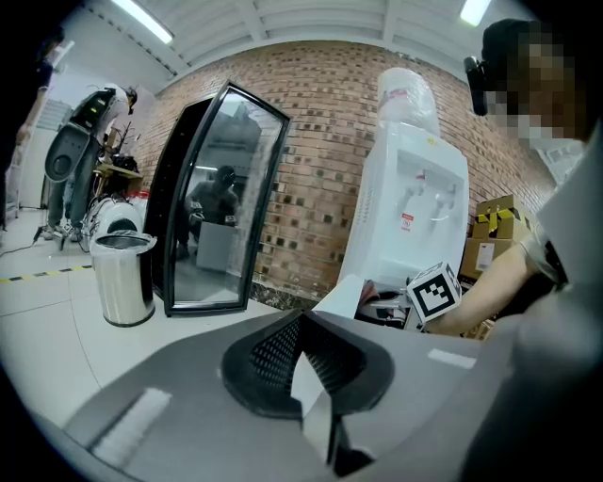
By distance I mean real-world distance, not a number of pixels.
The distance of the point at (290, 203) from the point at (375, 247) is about 555 millimetres.
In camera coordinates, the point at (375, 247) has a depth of 309 millimetres.
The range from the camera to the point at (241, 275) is 639 millimetres.
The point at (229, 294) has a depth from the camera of 629 millimetres.
